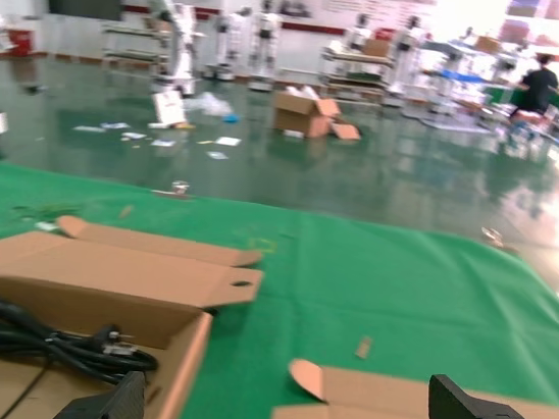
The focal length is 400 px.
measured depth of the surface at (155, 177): 2928mm
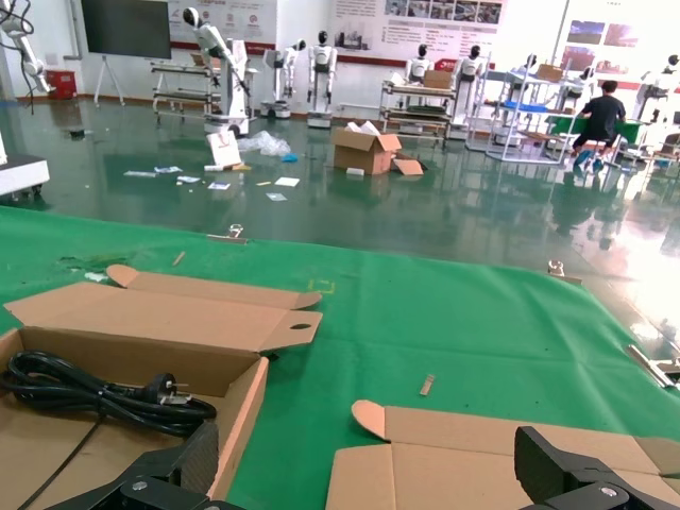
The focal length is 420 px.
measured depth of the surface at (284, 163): 4321mm
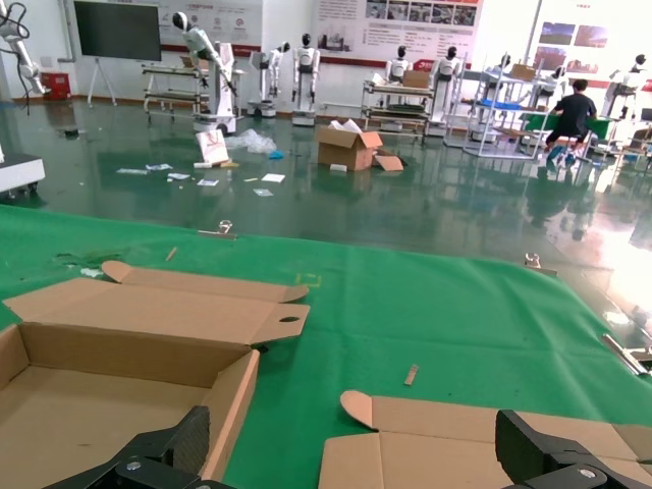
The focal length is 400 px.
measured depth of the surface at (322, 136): 4152mm
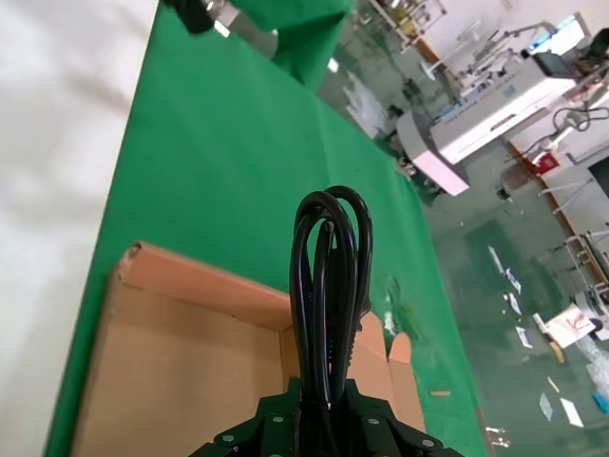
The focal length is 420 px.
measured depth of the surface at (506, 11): 4860mm
